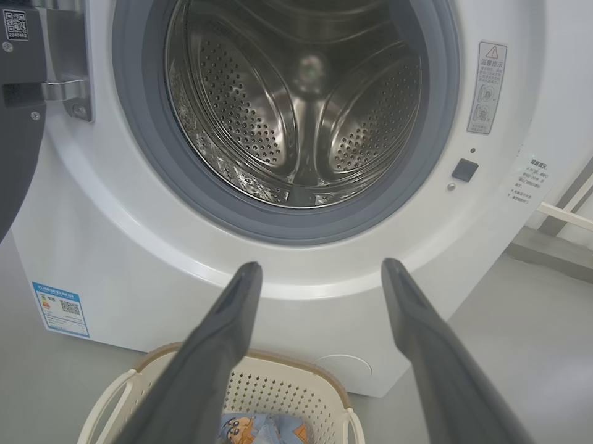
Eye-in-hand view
Can you tell how far the surface at column 32, row 106 is from the camera?
A: 260 mm
B: 103 mm
C: 163 mm
A: 260 mm
How much deeper does the surface at column 429, row 248 sit in the image than the surface at column 87, row 39?
A: 54 mm
B: 96 mm
B: 96 mm
So how far away from us is the surface at column 361, row 242 in this picture?
A: 381 mm
B: 798 mm
A: 381 mm
am i right that the surface at column 362, row 254 is further from camera than the surface at column 4, row 299
A: Yes
B: No
B: No
